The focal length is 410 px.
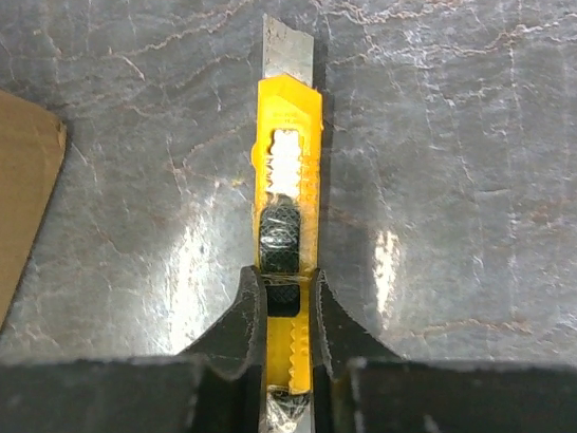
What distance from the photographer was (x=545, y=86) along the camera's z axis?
143 millimetres

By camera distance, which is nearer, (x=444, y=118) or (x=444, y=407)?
(x=444, y=407)

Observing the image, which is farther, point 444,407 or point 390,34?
point 390,34

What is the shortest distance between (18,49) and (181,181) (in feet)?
0.266

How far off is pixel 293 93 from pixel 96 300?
11.0cm

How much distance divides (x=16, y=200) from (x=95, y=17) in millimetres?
74

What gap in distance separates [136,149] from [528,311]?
15.8 cm

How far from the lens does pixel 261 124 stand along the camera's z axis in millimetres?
133

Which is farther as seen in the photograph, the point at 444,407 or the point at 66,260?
the point at 66,260

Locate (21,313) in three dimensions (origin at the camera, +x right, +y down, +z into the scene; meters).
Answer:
(-0.107, 0.039, 0.167)

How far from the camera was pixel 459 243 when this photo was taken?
0.489ft

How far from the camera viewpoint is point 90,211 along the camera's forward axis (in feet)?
0.529

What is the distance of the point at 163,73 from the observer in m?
0.155

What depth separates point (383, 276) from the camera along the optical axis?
0.152 m

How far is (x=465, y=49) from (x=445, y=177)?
46 millimetres

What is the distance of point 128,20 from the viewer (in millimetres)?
155

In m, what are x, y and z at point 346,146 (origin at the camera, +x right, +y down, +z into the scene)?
(0.021, -0.026, 0.151)

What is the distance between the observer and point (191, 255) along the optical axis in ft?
0.521

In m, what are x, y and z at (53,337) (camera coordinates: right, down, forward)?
(-0.094, 0.049, 0.166)

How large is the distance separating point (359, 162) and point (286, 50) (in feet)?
0.153

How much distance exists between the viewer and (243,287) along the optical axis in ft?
0.415
